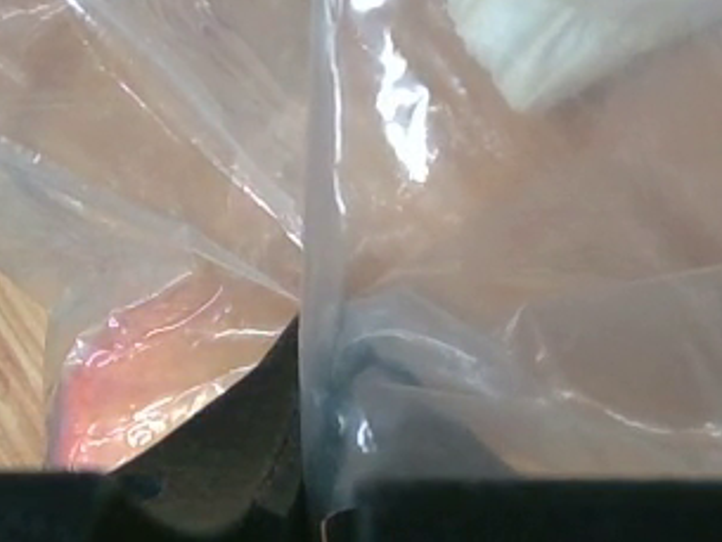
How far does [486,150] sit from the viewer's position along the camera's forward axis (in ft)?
0.650

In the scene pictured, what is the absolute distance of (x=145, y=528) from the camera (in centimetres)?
4.1

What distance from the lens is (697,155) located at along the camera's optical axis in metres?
0.177

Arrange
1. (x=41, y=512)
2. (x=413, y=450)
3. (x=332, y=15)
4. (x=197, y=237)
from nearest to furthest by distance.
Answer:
(x=41, y=512)
(x=413, y=450)
(x=332, y=15)
(x=197, y=237)

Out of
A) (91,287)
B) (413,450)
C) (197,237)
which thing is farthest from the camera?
(91,287)

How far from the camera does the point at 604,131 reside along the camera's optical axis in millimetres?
185

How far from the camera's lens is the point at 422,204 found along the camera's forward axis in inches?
8.11

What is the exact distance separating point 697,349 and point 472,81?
7.2cm

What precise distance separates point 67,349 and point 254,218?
9.6 centimetres

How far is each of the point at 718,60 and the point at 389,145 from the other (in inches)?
2.87

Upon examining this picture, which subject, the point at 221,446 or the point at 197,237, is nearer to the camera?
the point at 221,446

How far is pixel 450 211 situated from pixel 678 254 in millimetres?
49

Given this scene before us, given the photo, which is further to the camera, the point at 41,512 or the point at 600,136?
the point at 600,136

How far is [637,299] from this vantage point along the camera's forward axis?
0.184 meters

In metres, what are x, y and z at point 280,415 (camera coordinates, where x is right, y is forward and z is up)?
(-0.008, 0.095, -0.015)

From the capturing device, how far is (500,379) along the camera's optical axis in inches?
7.39

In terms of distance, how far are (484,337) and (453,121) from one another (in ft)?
0.155

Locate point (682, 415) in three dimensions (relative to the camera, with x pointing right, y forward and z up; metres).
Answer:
(0.063, 0.180, -0.028)

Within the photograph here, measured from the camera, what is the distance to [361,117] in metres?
0.211

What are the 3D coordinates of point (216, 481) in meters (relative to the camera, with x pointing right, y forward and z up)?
(-0.012, 0.078, -0.017)

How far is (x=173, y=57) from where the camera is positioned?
23.0cm

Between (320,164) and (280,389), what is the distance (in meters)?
0.118

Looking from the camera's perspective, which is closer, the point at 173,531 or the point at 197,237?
the point at 173,531
